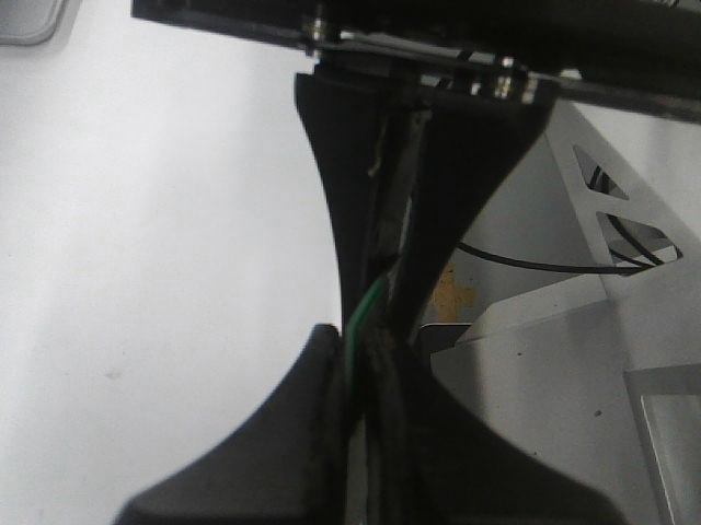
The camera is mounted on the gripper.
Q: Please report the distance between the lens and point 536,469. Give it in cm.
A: Approximately 6.5 centimeters.
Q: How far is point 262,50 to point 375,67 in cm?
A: The distance is about 26.0 centimeters.
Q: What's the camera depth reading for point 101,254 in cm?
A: Depth: 27.1 centimeters.
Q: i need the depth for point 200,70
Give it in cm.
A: Looks like 33.1 centimeters.
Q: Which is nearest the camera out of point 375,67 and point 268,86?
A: Point 375,67.
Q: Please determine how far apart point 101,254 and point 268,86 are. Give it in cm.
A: 13.9 centimeters
